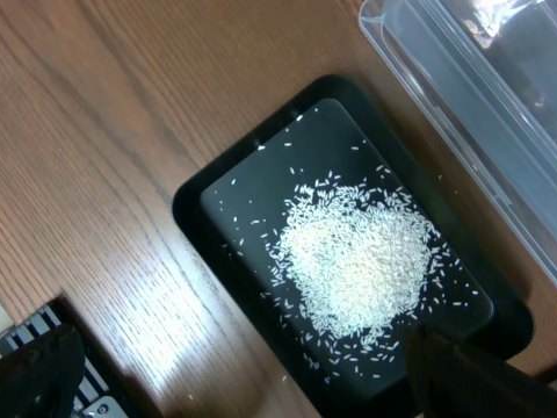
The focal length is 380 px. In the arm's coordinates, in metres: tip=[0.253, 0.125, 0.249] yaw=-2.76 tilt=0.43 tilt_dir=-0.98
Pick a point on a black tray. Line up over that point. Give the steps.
Black tray: pixel (216, 197)
Going straight down, the gripper lands at: (266, 234)
Gap right in the image ~ -0.047 m
Gap up in the image ~ 0.034 m
Image right, in the arm's axes = (cos(yaw), sin(yaw)) = (cos(-2.76), sin(-2.76)) = (-0.928, -0.372)
Image up, in the arm's axes = (-sin(yaw), cos(yaw)) = (0.372, -0.928)
Move = gap right * image right + gap up * image up = -0.047 * (-0.928, -0.372) + 0.034 * (0.372, -0.928) = (0.056, -0.014) m
Target = tip + move = (0.253, 0.125) + (0.056, -0.014) = (0.309, 0.111) m
Distance to move = sqrt(0.056**2 + (-0.014)**2) = 0.058 m
Lined up before the move (within 0.02 m)? 0.058 >= 0.02, so no
